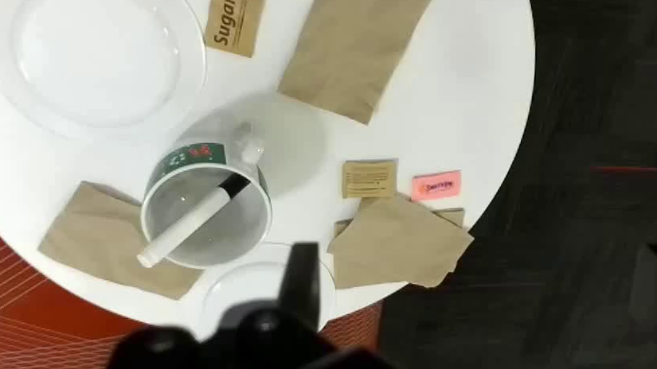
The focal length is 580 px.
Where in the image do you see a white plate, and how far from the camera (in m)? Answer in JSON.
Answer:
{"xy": [93, 51], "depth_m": 0.556}

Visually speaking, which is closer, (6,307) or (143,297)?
(143,297)

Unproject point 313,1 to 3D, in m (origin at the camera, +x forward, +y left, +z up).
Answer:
(0.565, 0.014, 0.175)

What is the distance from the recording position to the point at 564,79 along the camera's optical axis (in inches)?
57.24

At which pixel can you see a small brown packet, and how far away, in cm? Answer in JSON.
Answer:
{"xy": [369, 179], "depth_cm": 67.5}

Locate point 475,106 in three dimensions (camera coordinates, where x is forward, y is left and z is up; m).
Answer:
(0.651, -0.166, 0.088)

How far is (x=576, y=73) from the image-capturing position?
1452 mm

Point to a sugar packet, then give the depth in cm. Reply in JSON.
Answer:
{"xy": [234, 20], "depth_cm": 56.0}

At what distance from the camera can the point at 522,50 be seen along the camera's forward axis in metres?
0.624

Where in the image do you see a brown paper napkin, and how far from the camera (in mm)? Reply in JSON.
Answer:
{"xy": [90, 238], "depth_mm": 655}

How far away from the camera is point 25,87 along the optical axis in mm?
564

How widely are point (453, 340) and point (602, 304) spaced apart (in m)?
0.534

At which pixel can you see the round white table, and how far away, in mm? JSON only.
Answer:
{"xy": [473, 71], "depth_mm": 629}

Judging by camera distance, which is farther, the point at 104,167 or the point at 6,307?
the point at 6,307

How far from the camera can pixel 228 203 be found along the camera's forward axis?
2.153 ft

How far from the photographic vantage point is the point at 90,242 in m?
0.659

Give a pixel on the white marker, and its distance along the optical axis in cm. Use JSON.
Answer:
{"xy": [189, 225], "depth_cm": 57.9}

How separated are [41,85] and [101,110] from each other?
55mm

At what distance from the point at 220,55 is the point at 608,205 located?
1477 mm

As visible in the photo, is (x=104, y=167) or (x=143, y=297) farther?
(x=143, y=297)

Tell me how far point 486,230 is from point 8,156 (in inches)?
52.52

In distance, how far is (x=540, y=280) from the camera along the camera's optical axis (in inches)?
71.56

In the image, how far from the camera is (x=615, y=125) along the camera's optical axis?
5.099 ft
